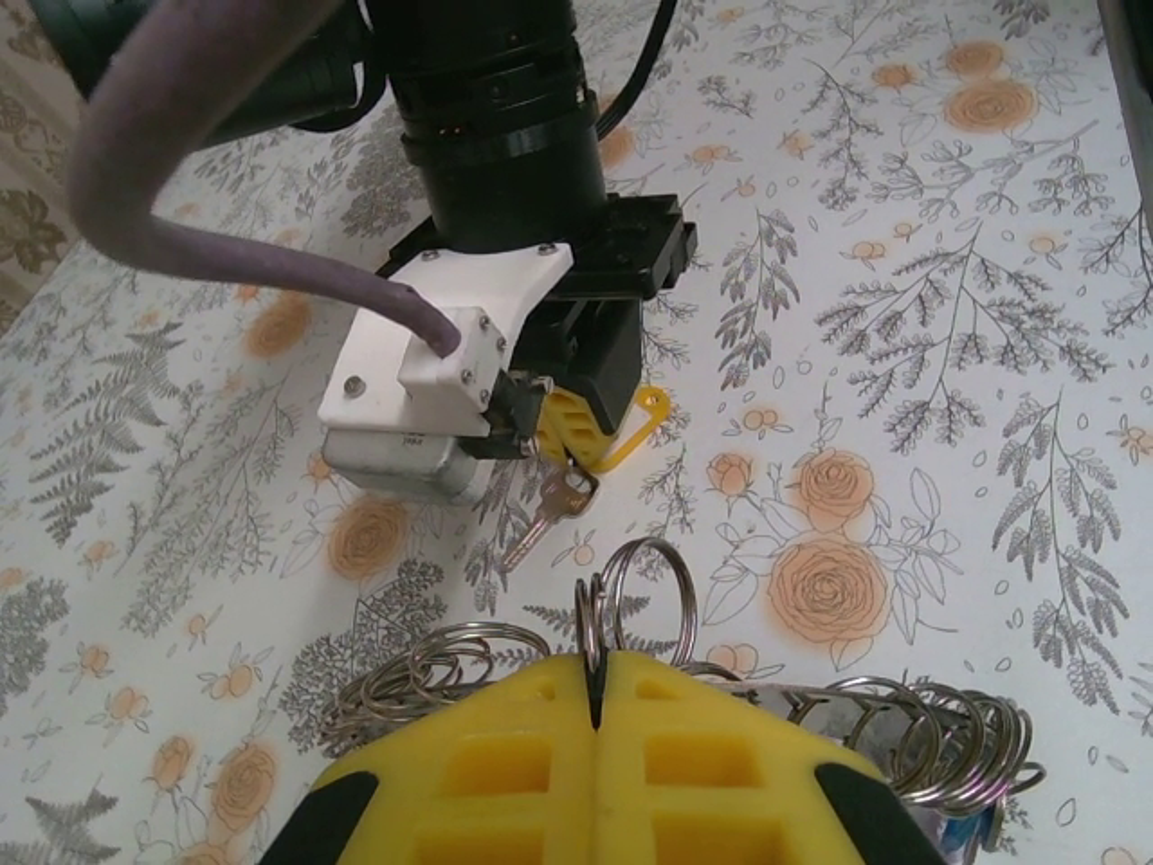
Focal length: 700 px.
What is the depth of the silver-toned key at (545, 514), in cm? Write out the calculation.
Physical size: about 4.8 cm
Endpoints: (505, 556), (586, 474)
Apparent size = sqrt((586 - 505)^2 + (556 - 474)^2) = 115 px
Distance = focal length * physical size / apparent size = 700 * 4.8 / 115 = 29.2 cm
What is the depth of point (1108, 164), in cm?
30.0
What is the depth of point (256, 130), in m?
0.176
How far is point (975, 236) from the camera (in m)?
0.301
